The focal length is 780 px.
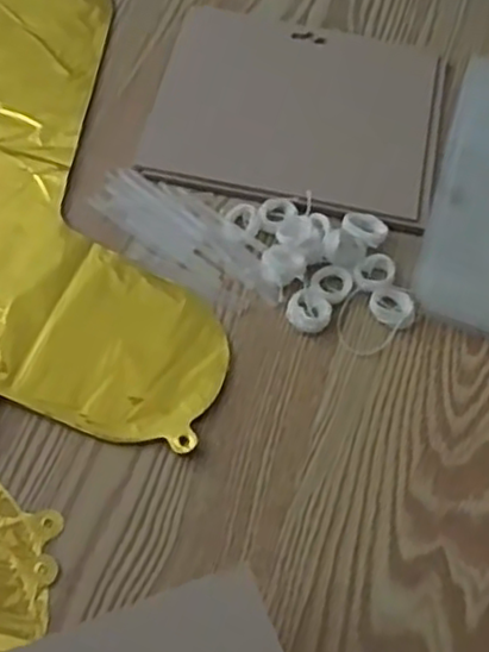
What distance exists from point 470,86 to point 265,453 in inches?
12.67

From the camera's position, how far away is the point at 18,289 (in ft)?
1.57

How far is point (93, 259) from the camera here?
1.632ft

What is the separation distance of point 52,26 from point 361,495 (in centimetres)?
42.3

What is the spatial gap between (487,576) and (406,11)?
442mm

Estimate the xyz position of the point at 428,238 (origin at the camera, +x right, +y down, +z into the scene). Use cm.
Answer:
(11.7, -5.7, 52.0)

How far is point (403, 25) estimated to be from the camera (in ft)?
2.08

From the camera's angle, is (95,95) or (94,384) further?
(95,95)

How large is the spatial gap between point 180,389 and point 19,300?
11.6 cm

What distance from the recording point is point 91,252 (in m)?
0.50

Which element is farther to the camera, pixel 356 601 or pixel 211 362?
pixel 211 362

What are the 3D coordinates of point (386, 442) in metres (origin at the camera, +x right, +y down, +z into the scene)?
(0.079, 0.066, 0.457)

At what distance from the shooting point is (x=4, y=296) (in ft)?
1.55

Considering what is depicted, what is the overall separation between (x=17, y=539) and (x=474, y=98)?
43.4cm

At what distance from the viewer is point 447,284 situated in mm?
511

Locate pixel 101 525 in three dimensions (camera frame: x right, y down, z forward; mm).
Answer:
(-78, 107, 417)

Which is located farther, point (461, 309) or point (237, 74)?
point (237, 74)

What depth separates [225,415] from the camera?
17.89 inches

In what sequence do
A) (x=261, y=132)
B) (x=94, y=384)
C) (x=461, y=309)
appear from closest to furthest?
(x=94, y=384), (x=461, y=309), (x=261, y=132)

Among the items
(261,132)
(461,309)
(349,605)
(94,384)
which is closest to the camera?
(349,605)

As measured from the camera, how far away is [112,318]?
1.562 feet

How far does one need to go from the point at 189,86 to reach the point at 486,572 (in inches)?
14.92

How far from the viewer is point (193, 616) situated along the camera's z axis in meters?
0.34
